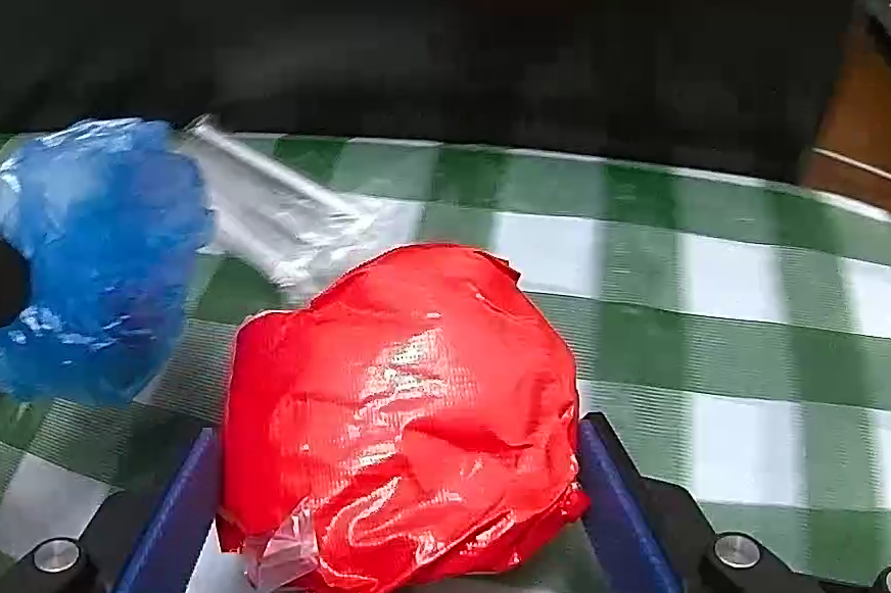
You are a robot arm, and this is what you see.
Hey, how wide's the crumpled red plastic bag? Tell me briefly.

To grasp the crumpled red plastic bag, the gripper must open about 6.8 centimeters.

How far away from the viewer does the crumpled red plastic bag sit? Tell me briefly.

Measured from the camera, the crumpled red plastic bag is 10.4 centimeters away.

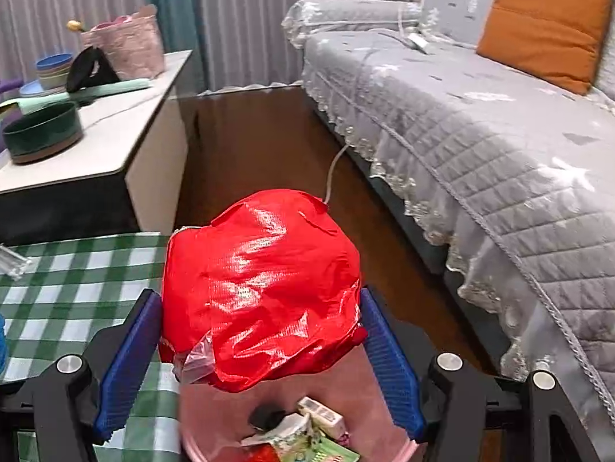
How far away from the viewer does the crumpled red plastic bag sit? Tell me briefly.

Measured from the camera, the crumpled red plastic bag is 10.5 centimeters away.

